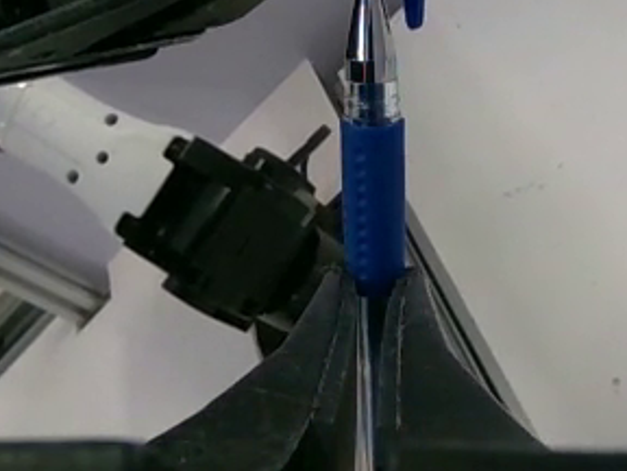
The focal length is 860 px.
If I drew a straight line from the point at column 517, row 129 to the point at column 284, row 64, how long would it be?
a: 20.7 centimetres
b: 30.0 centimetres
-> b: 30.0 centimetres
Looking at this photo, what's the depth of the point at column 471, row 415?
a: 12.7 centimetres
b: 8.6 centimetres
c: 5.8 centimetres
-> b: 8.6 centimetres
Find the real distance, not the image one, between the point at column 168, row 349 and the point at column 336, row 73.
a: 12.8 centimetres
b: 27.6 centimetres
-> b: 27.6 centimetres
Measure how far the point at column 66, row 334 and the point at column 77, row 166 are from each other.
a: 20.1 centimetres
b: 14.1 centimetres
c: 28.7 centimetres
d: 41.0 centimetres
-> d: 41.0 centimetres
Camera-wise, the point at column 284, row 64 or the point at column 77, row 166, which is closer?
a: the point at column 284, row 64
b: the point at column 77, row 166
-> b: the point at column 77, row 166
